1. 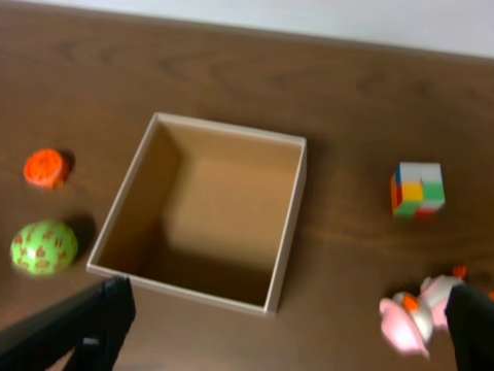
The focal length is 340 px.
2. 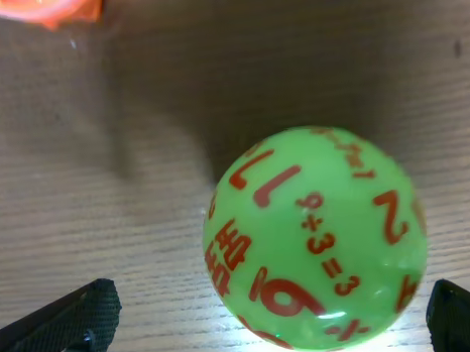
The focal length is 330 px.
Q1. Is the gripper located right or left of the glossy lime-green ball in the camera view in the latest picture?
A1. left

